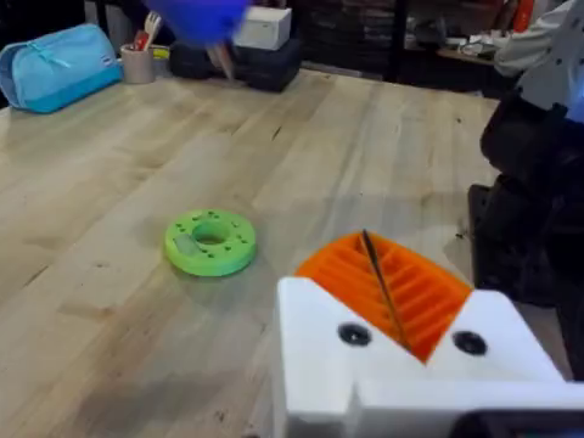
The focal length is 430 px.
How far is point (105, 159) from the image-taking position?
0.565m

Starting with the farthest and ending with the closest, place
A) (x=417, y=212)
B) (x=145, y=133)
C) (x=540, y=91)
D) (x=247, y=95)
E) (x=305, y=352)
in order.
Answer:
(x=247, y=95)
(x=145, y=133)
(x=417, y=212)
(x=540, y=91)
(x=305, y=352)

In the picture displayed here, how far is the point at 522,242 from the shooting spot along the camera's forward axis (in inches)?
16.75

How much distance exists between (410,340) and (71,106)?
743 millimetres

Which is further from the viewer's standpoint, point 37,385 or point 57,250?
point 57,250

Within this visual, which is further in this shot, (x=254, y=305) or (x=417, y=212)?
(x=417, y=212)

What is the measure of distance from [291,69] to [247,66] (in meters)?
0.095

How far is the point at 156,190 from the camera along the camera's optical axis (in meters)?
0.515

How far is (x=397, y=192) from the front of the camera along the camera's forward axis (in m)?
0.558

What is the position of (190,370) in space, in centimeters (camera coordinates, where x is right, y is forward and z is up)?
(-7.6, 31.6, -11.3)

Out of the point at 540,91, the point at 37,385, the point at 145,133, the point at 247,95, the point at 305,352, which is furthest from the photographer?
the point at 247,95

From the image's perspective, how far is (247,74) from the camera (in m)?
0.835

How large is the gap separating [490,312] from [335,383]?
5.2 cm

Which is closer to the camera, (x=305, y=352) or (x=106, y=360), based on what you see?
(x=305, y=352)

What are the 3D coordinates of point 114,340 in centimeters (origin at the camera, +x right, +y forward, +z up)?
(-13.9, 33.1, -9.5)

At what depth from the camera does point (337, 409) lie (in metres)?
0.088

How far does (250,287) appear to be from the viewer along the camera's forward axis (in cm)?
39.3

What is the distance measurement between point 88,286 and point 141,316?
0.064 m

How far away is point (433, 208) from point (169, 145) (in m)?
0.368

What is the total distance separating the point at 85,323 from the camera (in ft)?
1.123

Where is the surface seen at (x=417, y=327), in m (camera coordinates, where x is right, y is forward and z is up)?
(0.033, 0.114, -0.029)

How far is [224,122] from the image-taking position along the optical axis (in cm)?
69.9

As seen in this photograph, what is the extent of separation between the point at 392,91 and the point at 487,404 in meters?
0.881
